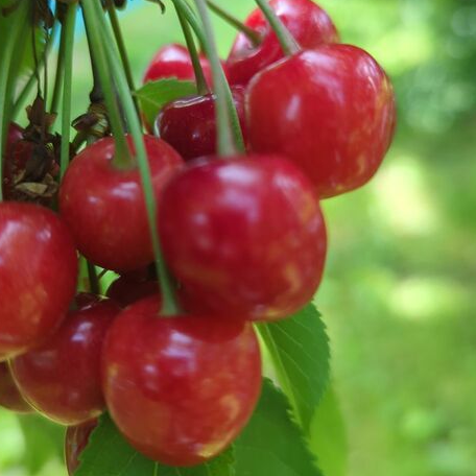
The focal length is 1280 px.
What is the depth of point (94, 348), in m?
0.18
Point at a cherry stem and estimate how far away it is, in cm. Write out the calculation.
Position in the image: (142, 161)
Edge pixels: (98, 1), (173, 314)
Apparent size = √((173 − 98)² + (314 − 1)²) = 322 px
Actual size ≈ 4.2 cm
Depth = focal length × actual size ÷ apparent size = 1280 × 4.2 ÷ 322 = 16.7 cm
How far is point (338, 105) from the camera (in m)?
0.17
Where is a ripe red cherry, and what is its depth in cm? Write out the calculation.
Position in the image: (180, 381)
Edge pixels: (109, 331), (242, 427)
Apparent size = √((242 − 109)² + (427 − 331)²) = 164 px
Actual size ≈ 2.1 cm
Depth = focal length × actual size ÷ apparent size = 1280 × 2.1 ÷ 164 = 16.4 cm
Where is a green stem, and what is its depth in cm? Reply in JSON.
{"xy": [97, 38], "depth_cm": 18.3}
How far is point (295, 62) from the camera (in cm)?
17.4
